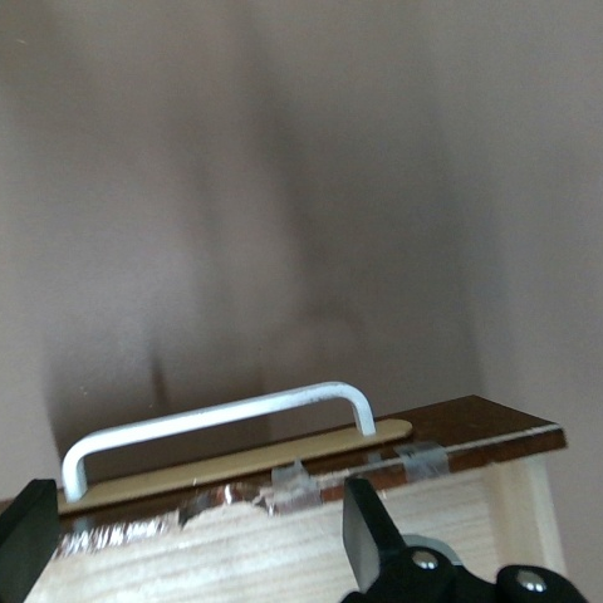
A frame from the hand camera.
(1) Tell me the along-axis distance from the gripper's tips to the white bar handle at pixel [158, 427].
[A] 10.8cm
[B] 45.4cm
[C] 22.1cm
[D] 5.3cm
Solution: A
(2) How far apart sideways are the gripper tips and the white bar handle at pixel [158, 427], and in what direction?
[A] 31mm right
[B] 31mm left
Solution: B
